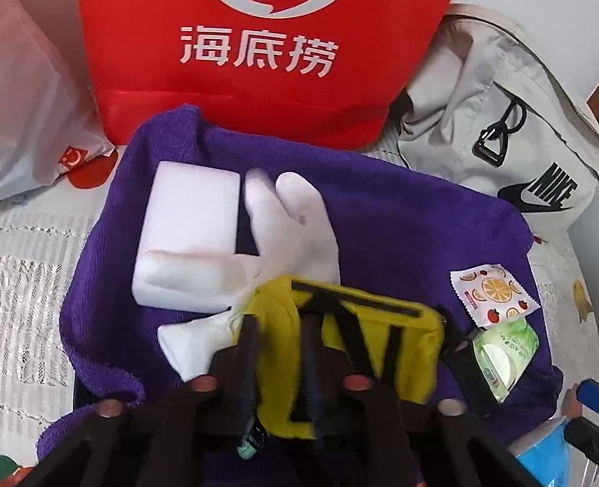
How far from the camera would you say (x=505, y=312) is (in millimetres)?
194

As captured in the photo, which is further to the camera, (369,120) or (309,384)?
(369,120)

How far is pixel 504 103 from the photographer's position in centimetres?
19.7

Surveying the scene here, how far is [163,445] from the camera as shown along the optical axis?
0.050 metres

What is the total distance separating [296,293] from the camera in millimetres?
130

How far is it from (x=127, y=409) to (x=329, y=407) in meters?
0.052

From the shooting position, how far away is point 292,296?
0.419ft

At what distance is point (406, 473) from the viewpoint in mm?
47

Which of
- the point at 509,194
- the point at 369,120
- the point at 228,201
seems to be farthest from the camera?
the point at 509,194

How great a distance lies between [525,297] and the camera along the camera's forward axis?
7.93 inches

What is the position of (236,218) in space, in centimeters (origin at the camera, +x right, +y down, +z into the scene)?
(-3.4, -1.3, 16.3)

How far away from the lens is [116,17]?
4.65 inches

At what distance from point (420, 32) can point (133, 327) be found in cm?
25.0

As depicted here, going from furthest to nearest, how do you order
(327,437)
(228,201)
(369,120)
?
(369,120), (228,201), (327,437)

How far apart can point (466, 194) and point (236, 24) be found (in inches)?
8.82

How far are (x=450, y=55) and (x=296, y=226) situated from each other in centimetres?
19.8

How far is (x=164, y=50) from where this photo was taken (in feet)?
0.481

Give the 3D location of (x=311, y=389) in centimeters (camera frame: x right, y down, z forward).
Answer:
(0.4, 4.0, 7.8)

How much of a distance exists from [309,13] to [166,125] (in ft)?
0.359

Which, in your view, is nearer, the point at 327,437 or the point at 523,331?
the point at 327,437

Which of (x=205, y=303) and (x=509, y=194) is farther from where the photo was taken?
(x=509, y=194)

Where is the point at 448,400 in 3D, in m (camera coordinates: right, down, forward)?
(0.042, 0.043, 0.070)

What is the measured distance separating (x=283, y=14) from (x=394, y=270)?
0.185 metres
